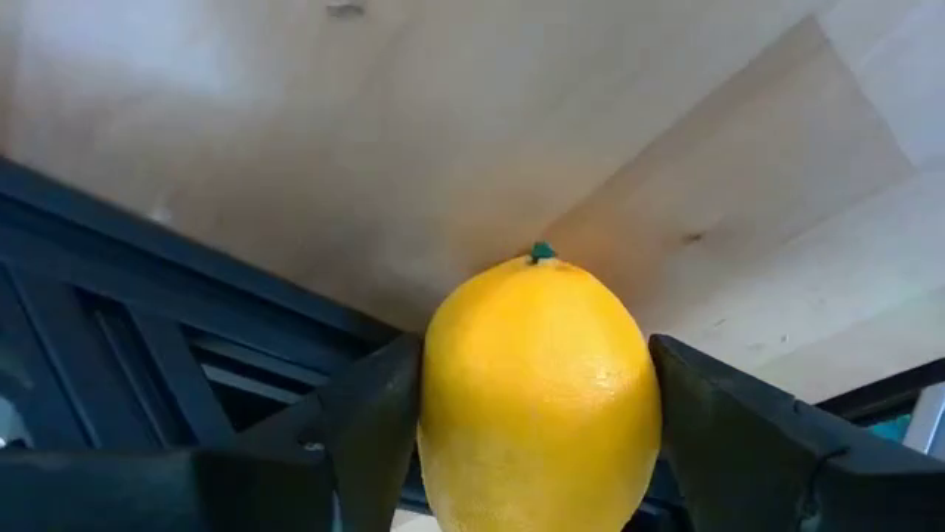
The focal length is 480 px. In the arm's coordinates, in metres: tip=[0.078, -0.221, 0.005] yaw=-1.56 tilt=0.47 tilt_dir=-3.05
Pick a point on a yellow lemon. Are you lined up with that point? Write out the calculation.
Yellow lemon: at (539, 399)
Spot straight below the gripper: (521, 354)
Offset right in the image: about 0.000 m
Offset up in the image: about 0.016 m (as if seen from straight overhead; perspective puts the point's pixel below the landing spot)
Image right, in the arm's axes = (cos(yaw), sin(yaw)) = (cos(-1.56), sin(-1.56)) = (0.011, -1.000)
Image up, in the arm's axes = (-sin(yaw), cos(yaw)) = (1.000, 0.011)
Move = offset right * image right + offset up * image up = 0.000 * (0.011, -1.000) + 0.016 * (1.000, 0.011) = (0.016, 0.000) m
Goal = tip + move = (0.078, -0.221) + (0.016, 0.000) = (0.094, -0.221) m
Length of the move = sqrt(0.016^2 + 0.000^2) = 0.016 m
Lined up (within 0.02 m)? 0.016 < 0.02, so yes
